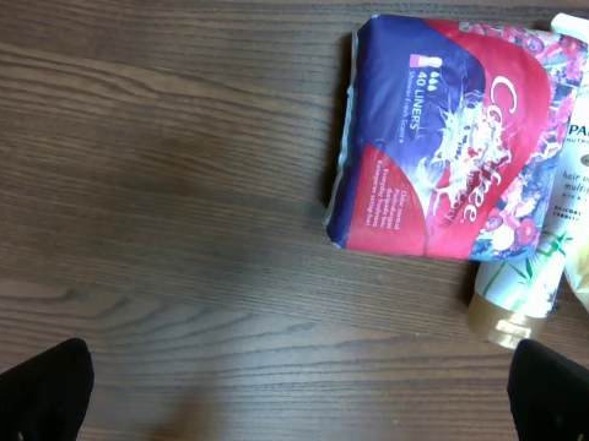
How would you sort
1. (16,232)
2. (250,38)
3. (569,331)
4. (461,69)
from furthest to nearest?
(569,331)
(16,232)
(250,38)
(461,69)

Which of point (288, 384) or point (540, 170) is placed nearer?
point (540, 170)

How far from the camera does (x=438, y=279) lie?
30.3 centimetres

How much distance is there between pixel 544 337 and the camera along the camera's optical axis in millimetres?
319

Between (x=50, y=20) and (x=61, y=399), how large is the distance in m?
0.25

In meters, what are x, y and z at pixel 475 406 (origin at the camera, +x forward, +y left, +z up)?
(0.334, -0.153, -0.157)

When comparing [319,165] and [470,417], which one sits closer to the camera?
[319,165]

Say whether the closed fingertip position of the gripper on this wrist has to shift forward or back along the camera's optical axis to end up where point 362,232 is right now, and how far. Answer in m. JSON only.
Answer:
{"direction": "forward", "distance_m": 0.136}

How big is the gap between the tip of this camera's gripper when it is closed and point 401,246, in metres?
0.15

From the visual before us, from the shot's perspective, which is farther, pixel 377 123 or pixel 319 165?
pixel 319 165

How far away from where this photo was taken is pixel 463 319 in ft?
1.02

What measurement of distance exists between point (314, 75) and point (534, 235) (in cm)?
16.6

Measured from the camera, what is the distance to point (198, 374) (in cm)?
31.4

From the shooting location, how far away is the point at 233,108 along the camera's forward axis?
10.39 inches

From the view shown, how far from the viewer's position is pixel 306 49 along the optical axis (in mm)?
257

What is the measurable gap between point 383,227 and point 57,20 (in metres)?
0.24

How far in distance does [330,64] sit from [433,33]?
7.2 centimetres

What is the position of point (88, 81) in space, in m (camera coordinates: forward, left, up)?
(0.256, 0.133, 0.090)

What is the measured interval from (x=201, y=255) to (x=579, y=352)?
31.5cm

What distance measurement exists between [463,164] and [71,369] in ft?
0.67

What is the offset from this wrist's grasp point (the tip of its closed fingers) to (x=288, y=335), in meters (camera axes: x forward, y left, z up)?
(0.214, 0.003, -0.055)

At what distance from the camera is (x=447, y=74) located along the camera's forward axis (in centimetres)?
20.8

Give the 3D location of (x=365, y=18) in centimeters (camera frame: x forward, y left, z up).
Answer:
(25.4, -4.5, 12.9)

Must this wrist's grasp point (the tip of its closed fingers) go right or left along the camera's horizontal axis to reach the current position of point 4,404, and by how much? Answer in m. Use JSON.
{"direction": "left", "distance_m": 0.050}

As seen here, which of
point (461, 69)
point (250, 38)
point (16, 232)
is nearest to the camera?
point (461, 69)

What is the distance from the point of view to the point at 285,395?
32.3 centimetres

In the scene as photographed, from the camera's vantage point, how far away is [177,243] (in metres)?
0.29
